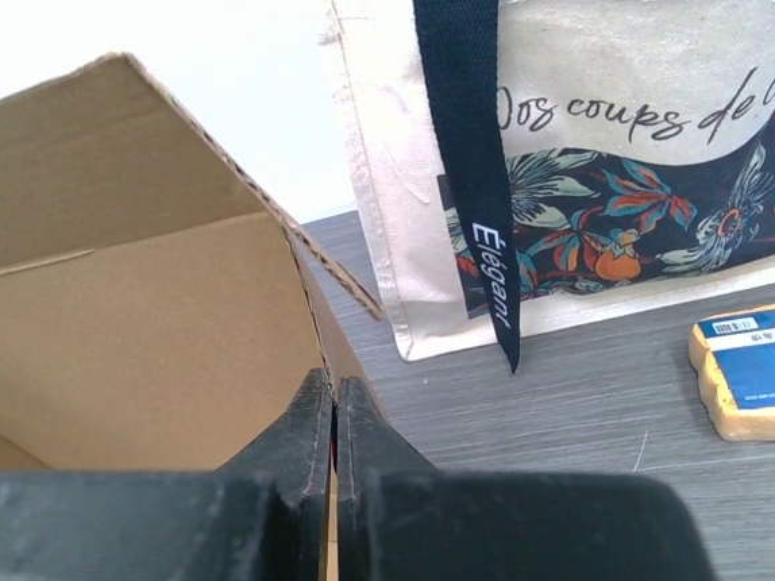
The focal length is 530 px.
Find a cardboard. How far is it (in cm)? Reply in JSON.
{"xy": [119, 311], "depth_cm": 19.8}
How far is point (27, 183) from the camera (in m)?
0.144
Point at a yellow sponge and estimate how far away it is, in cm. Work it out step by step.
Position in the image: (731, 345)
Edges: (731, 314), (731, 439)
Size in pixels = 439 − 314 = 125 px
True size ≈ 7.1 cm
Distance from the camera = focal length × true size ÷ size in pixels = 530 × 7.1 ÷ 125 = 30.1 cm
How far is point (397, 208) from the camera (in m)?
0.319
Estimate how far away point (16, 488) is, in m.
0.034
